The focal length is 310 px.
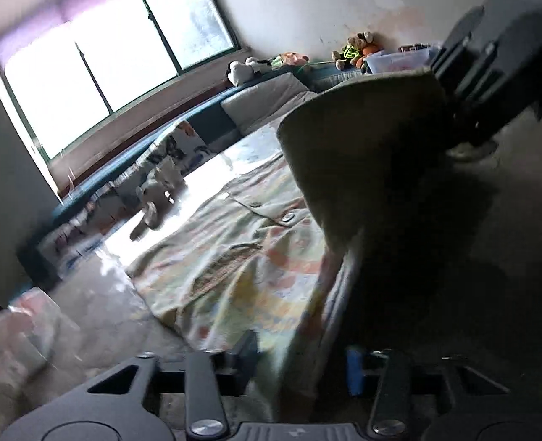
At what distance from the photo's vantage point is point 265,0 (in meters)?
2.166

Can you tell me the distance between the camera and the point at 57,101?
6.586 ft

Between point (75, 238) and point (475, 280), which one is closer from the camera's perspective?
point (475, 280)

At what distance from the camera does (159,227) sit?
46.4 cm

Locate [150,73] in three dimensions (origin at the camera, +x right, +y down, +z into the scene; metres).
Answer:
(-1.080, -1.320, 2.411)

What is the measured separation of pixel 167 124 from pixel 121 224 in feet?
2.657

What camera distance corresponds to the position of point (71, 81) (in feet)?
6.677

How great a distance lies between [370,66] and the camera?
163.0 centimetres

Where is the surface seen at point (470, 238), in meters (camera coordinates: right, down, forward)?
(0.137, 0.009, 0.183)

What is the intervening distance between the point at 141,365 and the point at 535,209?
10.28 inches

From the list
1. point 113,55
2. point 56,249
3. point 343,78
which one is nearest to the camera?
point 56,249

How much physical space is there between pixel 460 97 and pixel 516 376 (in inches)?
5.57

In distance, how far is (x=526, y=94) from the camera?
0.320 ft

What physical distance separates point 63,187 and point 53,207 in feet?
0.643

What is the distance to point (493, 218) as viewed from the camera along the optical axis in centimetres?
18.8

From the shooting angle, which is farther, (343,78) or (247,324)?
(343,78)

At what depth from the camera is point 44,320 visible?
34.1 cm

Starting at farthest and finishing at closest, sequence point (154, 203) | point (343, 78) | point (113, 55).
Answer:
point (113, 55), point (343, 78), point (154, 203)

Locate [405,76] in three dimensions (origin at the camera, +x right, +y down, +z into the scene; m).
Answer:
(0.065, -0.075, 0.136)

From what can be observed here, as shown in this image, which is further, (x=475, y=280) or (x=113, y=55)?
(x=113, y=55)

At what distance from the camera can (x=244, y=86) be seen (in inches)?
80.61

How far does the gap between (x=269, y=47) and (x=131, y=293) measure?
9.030 feet

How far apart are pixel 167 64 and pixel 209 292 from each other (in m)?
2.837
